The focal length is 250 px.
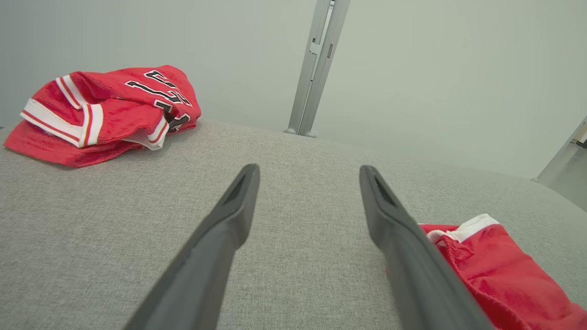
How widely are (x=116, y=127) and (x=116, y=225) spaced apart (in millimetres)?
116

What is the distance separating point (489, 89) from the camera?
725mm

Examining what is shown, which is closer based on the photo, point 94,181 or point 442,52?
point 94,181

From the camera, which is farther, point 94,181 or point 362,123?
point 362,123

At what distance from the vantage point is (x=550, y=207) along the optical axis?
44.7cm

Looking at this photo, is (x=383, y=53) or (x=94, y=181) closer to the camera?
(x=94, y=181)

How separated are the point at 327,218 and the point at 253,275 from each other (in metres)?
0.10

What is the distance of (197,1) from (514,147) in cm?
109.4

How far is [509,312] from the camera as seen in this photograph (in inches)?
6.28

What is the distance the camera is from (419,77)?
698 millimetres

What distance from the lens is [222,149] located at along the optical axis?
13.65 inches

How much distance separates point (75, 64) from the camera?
0.65 meters

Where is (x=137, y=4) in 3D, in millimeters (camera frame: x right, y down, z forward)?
(-372, -382, 583)

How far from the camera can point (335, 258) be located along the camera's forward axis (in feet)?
0.77

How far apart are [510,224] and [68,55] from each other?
101.6cm

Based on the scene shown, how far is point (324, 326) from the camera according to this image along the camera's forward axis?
0.614 ft

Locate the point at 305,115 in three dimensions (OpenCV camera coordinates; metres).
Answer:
(0.037, -0.150, 0.751)
